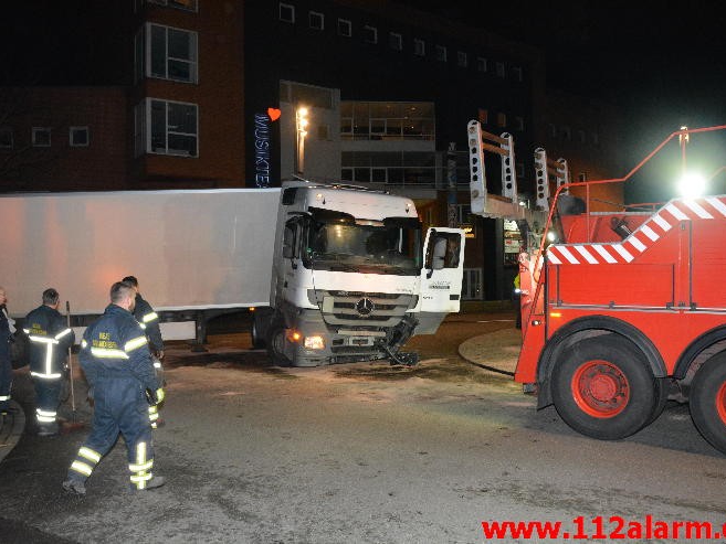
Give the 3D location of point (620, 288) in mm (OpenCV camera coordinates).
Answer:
(2697, 174, 7006)

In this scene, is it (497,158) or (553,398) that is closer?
(553,398)

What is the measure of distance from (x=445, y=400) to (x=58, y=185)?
2325 cm

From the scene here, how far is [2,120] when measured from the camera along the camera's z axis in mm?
24489

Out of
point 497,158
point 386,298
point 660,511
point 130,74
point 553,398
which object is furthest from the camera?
point 497,158

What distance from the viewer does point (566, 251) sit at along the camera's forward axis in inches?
292

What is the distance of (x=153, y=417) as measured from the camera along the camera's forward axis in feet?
23.2

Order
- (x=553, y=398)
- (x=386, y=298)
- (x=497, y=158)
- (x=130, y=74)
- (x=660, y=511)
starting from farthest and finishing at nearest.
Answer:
(x=497, y=158)
(x=130, y=74)
(x=386, y=298)
(x=553, y=398)
(x=660, y=511)

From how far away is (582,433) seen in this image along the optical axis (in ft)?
23.2

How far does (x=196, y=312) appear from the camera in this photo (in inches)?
542

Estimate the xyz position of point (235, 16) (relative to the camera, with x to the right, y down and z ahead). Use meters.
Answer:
(-5.41, -10.91, 28.20)

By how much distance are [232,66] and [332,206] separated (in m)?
19.2

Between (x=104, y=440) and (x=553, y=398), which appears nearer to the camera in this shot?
(x=104, y=440)

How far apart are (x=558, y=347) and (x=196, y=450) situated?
157 inches

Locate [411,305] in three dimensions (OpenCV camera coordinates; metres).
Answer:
(0.83, 0.57, 11.41)

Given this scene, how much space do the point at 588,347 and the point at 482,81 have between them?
34261mm

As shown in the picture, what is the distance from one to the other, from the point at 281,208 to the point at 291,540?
8615 millimetres

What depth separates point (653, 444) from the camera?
6.88m

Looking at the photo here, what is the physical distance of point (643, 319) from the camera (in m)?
6.82

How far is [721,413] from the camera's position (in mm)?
6294

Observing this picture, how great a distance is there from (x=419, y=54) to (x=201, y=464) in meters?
33.6

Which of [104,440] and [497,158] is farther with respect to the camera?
[497,158]

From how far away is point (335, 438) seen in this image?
23.1 ft
